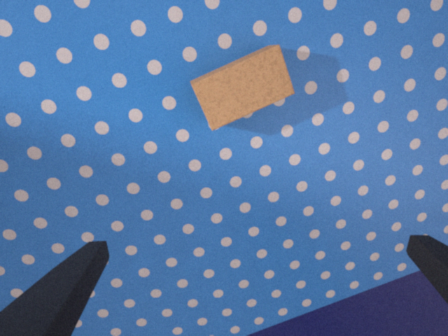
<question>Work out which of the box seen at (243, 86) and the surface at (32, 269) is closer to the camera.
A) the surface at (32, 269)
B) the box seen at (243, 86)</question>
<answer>B</answer>
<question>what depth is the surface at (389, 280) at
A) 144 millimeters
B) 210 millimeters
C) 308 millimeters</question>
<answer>C</answer>
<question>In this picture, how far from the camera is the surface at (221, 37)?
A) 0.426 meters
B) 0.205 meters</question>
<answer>B</answer>
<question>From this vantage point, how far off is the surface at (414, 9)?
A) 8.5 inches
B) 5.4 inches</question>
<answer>A</answer>
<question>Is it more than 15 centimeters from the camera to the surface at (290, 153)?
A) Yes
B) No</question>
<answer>A</answer>
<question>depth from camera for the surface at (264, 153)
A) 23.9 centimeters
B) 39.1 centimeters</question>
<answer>A</answer>
